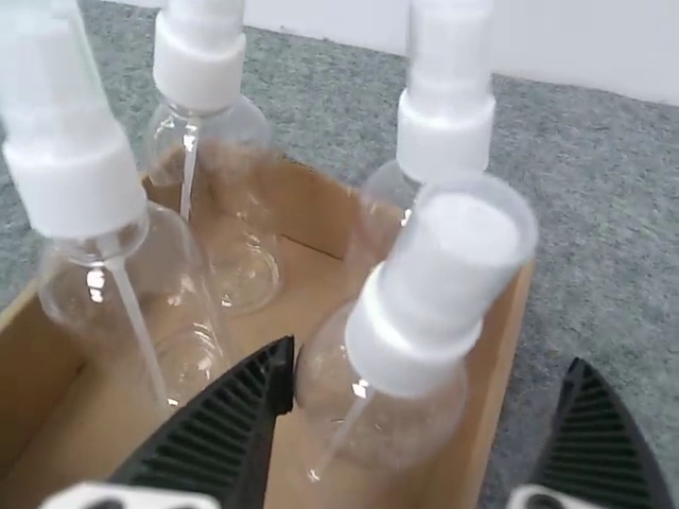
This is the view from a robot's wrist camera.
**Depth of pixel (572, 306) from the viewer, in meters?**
0.236

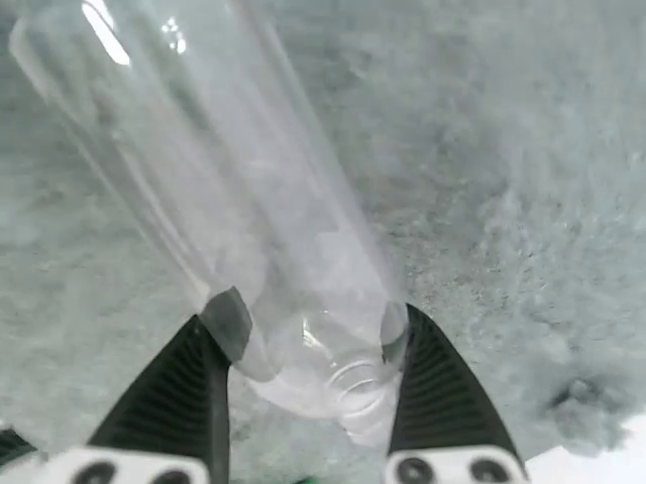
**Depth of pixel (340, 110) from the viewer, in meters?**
0.203

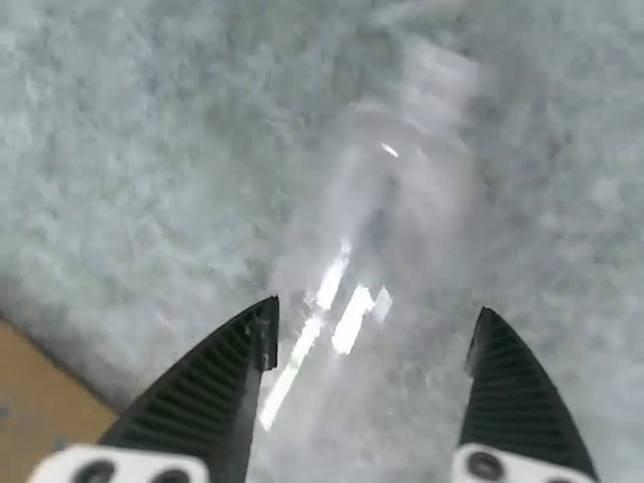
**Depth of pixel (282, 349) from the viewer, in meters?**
0.167

